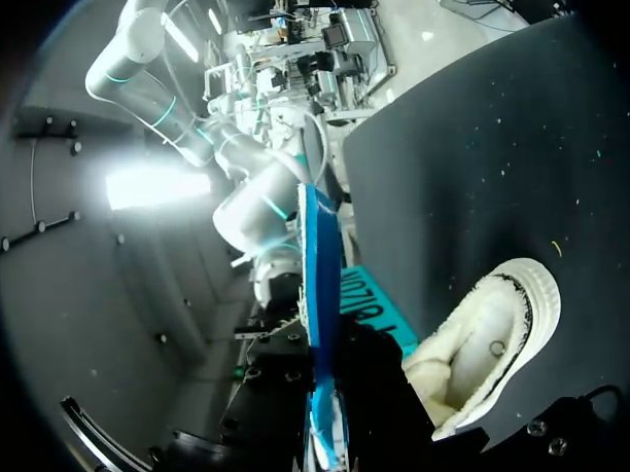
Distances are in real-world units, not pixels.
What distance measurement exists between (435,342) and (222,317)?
179.98 inches

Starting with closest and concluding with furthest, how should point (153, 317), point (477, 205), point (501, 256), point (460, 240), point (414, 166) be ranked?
point (501, 256) → point (477, 205) → point (460, 240) → point (414, 166) → point (153, 317)

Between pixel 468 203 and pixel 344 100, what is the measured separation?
3.172 metres

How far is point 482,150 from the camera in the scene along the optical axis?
13.5 cm

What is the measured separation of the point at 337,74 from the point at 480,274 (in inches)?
94.81

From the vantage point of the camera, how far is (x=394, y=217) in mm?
374

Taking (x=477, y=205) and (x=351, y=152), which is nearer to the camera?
(x=477, y=205)

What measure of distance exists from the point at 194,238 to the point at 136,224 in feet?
4.870

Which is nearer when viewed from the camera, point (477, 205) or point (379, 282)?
point (477, 205)

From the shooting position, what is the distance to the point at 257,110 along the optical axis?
72.01 inches

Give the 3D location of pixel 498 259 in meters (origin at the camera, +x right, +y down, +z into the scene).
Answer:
(0.162, 0.020, 0.141)

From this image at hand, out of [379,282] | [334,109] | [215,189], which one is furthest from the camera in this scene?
[215,189]

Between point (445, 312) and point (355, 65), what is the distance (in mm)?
2239

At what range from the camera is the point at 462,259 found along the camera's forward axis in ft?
0.651

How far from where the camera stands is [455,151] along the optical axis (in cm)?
17.2

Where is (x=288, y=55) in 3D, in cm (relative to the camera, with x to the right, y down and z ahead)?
(-26.3, -167.9, 149.2)

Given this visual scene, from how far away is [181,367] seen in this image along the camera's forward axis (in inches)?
101.48

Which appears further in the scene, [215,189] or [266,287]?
[215,189]

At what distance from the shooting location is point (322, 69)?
5.962 ft

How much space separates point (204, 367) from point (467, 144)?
4.170m

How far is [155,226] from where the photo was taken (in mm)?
2638

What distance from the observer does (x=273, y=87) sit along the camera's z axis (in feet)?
9.544

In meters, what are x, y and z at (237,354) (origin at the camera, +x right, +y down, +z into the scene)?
(-1.434, 2.141, 3.372)
